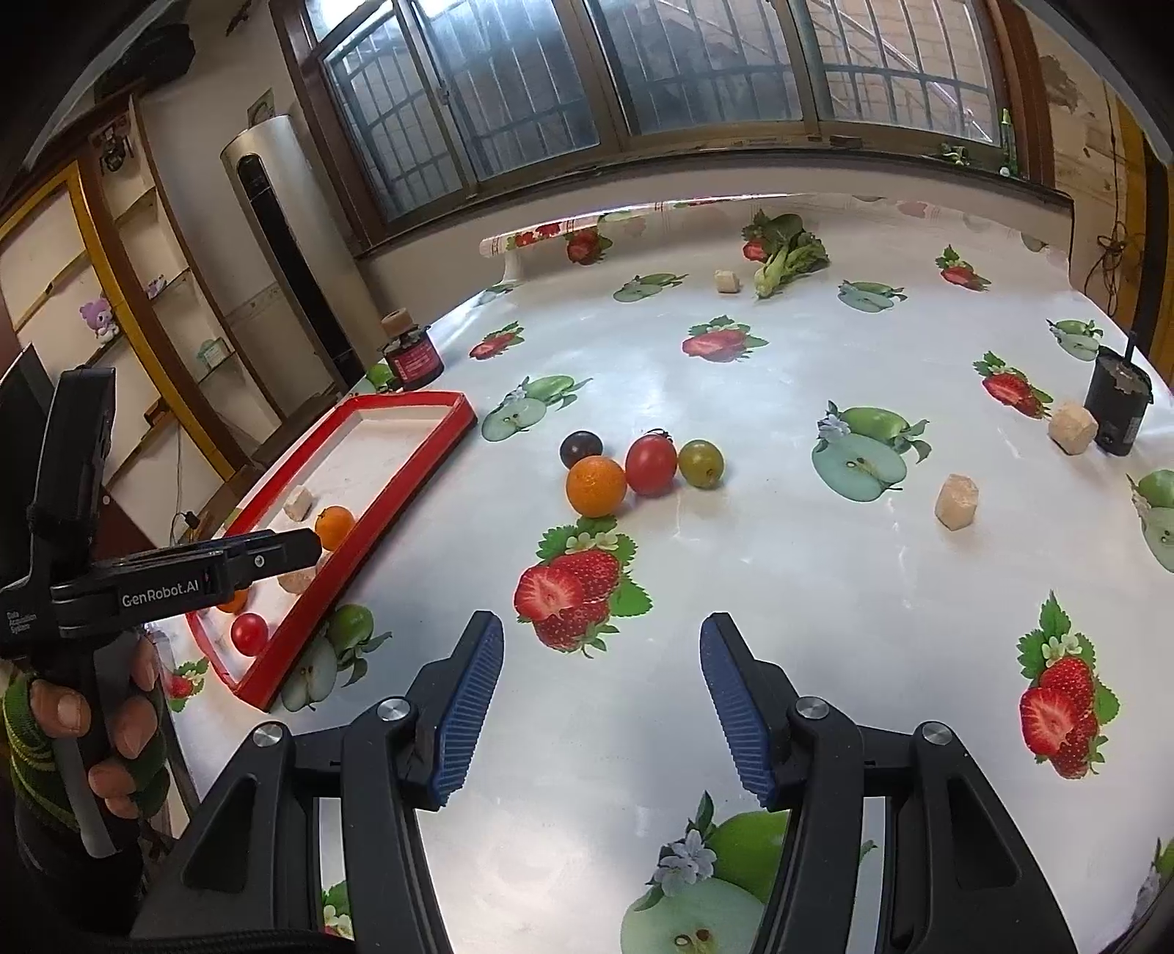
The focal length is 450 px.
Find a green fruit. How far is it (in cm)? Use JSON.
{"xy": [748, 842], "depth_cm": 12.8}
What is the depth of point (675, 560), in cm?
22.9
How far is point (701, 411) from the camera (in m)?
0.307
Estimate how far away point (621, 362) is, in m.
0.383
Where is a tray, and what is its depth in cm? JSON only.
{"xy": [376, 435], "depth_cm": 42.4}
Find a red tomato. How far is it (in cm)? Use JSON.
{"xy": [650, 465], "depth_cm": 25.0}
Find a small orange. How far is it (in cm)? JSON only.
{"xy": [596, 485], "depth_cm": 24.6}
